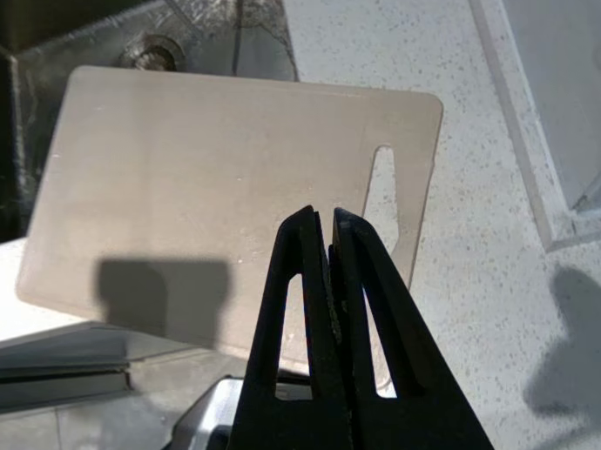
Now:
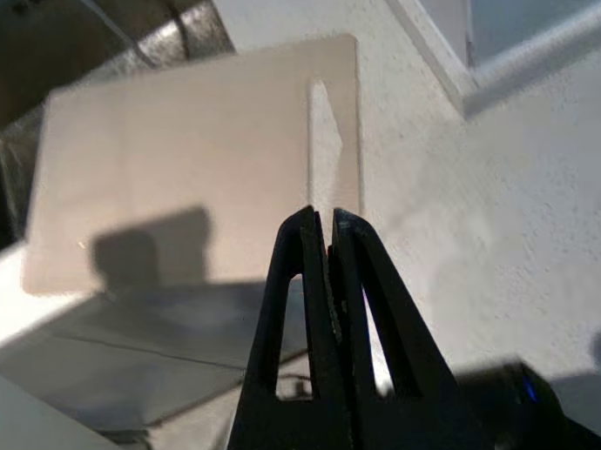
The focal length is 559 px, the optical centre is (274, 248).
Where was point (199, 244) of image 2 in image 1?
[215, 305]
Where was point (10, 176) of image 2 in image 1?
[22, 109]
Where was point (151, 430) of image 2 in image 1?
[133, 363]
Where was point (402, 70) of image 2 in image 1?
[489, 162]
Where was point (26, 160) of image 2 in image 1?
[43, 96]
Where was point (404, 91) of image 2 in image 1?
[484, 191]
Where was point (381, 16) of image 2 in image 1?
[481, 83]
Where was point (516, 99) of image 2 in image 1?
out of view
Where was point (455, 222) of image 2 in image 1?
[502, 368]
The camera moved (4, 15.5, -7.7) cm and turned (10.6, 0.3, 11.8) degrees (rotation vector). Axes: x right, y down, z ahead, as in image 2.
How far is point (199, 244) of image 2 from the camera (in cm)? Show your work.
In image 1: (215, 305)
Lens distortion: small
Without the rotation = (215, 305) rotated by (-10.6, -0.3, -11.8) degrees = (234, 424)
Disparity in y = 424 − 244 = 180 px
Pixels from centre = 424 − 248 = 176 px
Depth = (focal length × move down − pixels from centre × move ahead) ÷ disparity = (559 × 15.5 − 176 × (-7.7)) ÷ 180 = (8664.5 − (-1355.2)) ÷ 180 = 10019.7 ÷ 180 = 55.7 cm
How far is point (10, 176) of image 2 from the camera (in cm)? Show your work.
In image 1: (22, 109)
Lens distortion: small
Without the rotation = (22, 109) rotated by (-10.6, -0.3, -11.8) degrees = (11, 267)
Disparity in y = 267 − 176 = 91 px
Pixels from centre = 267 − 248 = 19 px
Depth = (focal length × move down − pixels from centre × move ahead) ÷ disparity = (559 × 15.5 − 19 × (-7.7)) ÷ 91 = (8664.5 − (-146.3)) ÷ 91 = 8810.8 ÷ 91 = 96.8 cm
